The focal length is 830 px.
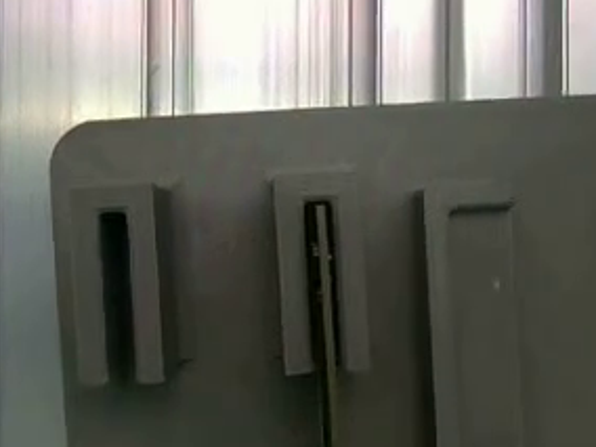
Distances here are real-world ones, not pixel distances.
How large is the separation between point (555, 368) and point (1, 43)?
0.438 feet

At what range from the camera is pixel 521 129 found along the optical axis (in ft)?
0.552

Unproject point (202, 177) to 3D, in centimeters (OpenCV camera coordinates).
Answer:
(-1.9, -0.9, 16.6)

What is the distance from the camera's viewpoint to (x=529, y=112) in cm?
16.9

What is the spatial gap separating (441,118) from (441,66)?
0.016 metres

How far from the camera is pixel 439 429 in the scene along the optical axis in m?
0.158

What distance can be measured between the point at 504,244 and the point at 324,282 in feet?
0.121

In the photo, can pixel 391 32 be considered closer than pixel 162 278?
No

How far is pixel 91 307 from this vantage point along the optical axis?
0.146m

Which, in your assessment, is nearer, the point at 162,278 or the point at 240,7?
the point at 162,278

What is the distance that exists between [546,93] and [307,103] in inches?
2.03

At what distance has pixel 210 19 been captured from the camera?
0.176m

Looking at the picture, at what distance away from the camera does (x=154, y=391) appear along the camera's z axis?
0.166 m

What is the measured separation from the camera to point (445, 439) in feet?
0.517

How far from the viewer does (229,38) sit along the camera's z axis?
6.92 inches

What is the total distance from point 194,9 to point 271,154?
3.7 centimetres

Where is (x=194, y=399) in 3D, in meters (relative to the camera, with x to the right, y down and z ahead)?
(-0.021, 0.035, 0.166)

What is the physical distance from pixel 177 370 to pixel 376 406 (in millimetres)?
41

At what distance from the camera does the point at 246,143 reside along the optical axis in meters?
0.167

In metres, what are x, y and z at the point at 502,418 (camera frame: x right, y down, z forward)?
(0.040, 0.038, 0.160)
